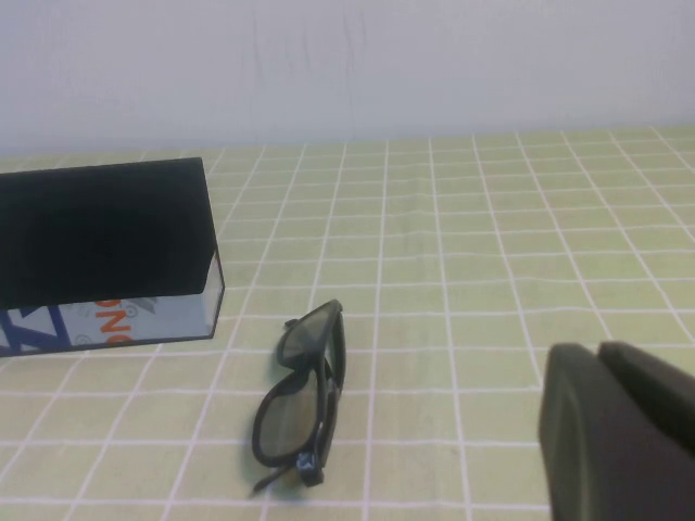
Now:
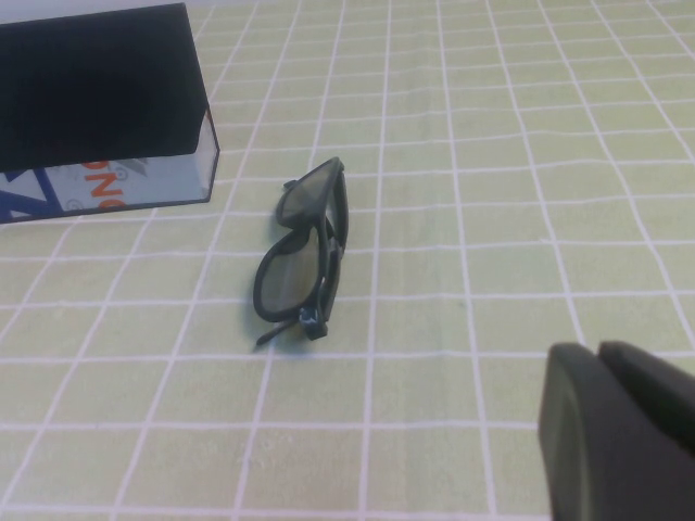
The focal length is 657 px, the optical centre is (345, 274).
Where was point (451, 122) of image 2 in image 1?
[443, 265]
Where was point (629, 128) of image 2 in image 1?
[610, 277]
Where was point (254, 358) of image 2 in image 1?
[250, 505]
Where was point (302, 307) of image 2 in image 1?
[300, 452]
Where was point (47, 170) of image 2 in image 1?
[60, 307]
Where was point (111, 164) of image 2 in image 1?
[122, 302]
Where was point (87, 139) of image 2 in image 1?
[101, 278]
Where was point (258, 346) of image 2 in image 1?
[255, 492]
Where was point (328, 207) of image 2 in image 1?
[327, 348]
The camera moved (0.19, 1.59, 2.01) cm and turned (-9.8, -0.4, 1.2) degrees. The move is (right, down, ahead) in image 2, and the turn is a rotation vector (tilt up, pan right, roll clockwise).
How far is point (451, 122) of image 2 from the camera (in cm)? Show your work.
In image 1: (443, 265)
Lens distortion: small
Without the rotation = (443, 265) rotated by (9.8, 0.4, -1.2) degrees = (448, 149)
Shift in y = 149 − 122 = 27 px
Pixels from centre = 149 − 274 = -125 px
Depth = (focal length × move down − pixels from centre × move ahead) ÷ shift = (657 × 1.59 − (-125) × 2.01) ÷ 27 = (1044.63 − (-251.25)) ÷ 27 = 1295.88 ÷ 27 = 48.0 cm
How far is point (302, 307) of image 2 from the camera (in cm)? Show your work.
In image 1: (300, 452)
Lens distortion: small
Without the rotation = (300, 452) rotated by (9.8, 0.4, -1.2) degrees = (308, 336)
Shift in y = 336 − 307 = 29 px
Pixels from centre = 336 − 274 = 62 px
Depth = (focal length × move down − pixels from centre × move ahead) ÷ shift = (657 × 1.59 − 62 × 2.01) ÷ 29 = (1044.63 − 124.62) ÷ 29 = 920.01 ÷ 29 = 31.7 cm
